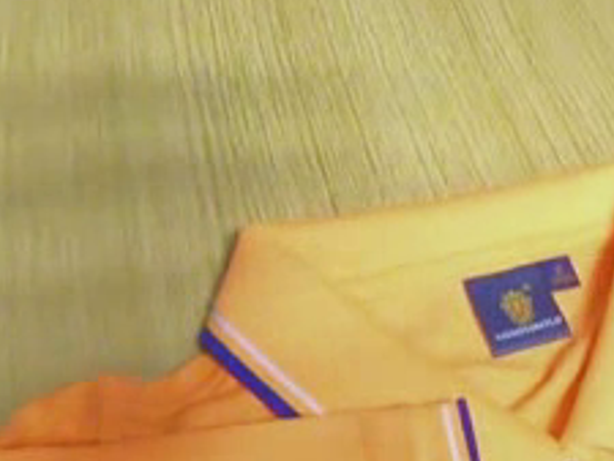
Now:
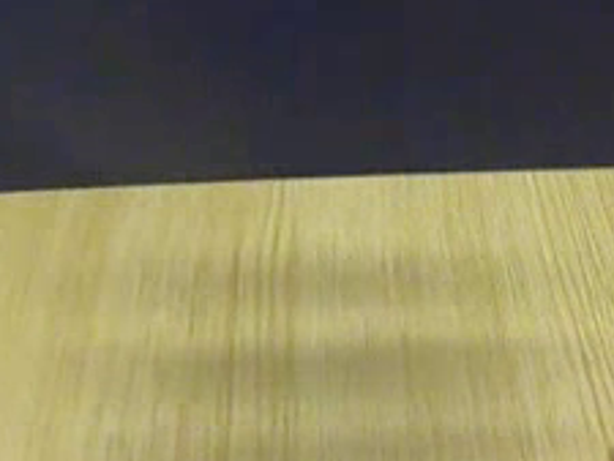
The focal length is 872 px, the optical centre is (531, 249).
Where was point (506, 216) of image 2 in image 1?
out of view
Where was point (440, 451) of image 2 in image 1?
[36, 255]
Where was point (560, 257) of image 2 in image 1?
[187, 35]
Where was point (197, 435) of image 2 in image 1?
out of view
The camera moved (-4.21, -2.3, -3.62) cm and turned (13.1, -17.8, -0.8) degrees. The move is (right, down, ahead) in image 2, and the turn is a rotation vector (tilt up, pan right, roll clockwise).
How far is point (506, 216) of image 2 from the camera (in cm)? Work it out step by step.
Same point in image 1: out of view, so can't triangulate
Depth by eye ≈ 40.8 cm
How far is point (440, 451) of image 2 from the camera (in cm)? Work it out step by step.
Same point in image 1: (36, 255)
Lens distortion: too large to triangulate
Depth by eye ≈ 31.2 cm
